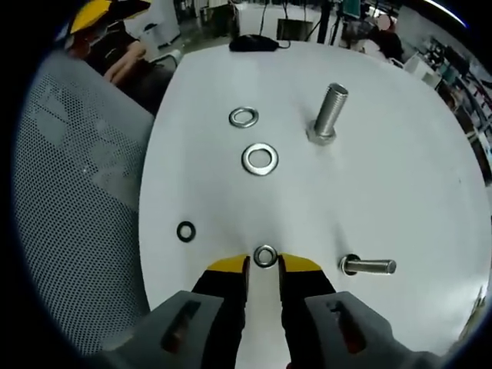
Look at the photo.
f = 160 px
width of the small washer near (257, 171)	4 centimeters
